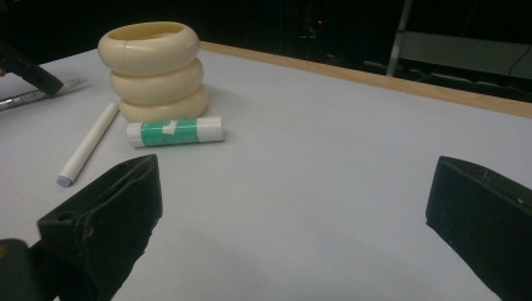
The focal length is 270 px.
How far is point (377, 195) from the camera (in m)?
0.226
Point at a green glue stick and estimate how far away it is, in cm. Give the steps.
Pixel: (202, 129)
Opposite edges: (128, 136), (222, 128)
Size in pixels = √((222 - 128)² + (136 - 128)²) = 94 px
Actual size ≈ 9.5 cm
Depth = focal length · actual size / size in pixels = 270 · 9.5 / 94 = 27.3 cm
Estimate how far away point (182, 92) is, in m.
0.292
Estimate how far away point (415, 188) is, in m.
0.231
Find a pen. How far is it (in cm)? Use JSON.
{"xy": [38, 95], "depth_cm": 38.3}
